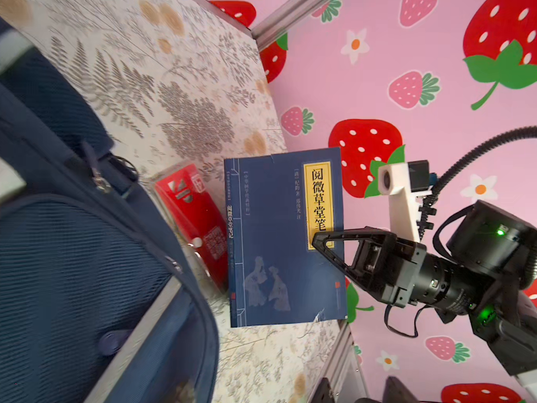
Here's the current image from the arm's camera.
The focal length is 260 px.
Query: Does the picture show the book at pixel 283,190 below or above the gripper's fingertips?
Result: Above.
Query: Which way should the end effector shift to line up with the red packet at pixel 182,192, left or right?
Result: Left.
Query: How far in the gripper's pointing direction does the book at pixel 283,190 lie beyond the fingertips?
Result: 22.8 centimetres.
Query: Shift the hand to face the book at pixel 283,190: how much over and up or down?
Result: 0.4 centimetres to the left and 0.1 centimetres up.
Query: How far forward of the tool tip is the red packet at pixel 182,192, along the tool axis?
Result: 27.0 centimetres.
